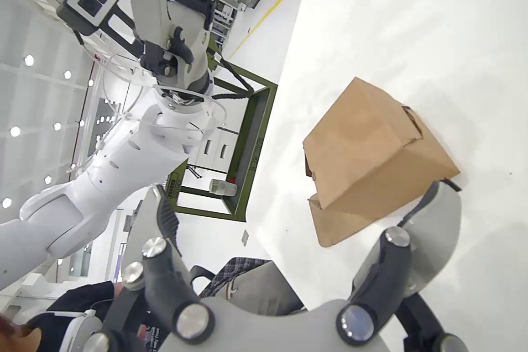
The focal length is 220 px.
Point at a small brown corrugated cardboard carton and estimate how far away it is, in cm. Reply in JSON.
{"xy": [372, 155], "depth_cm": 14.7}
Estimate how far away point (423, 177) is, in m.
0.162
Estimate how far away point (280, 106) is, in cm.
49.2
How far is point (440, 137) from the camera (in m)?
0.183
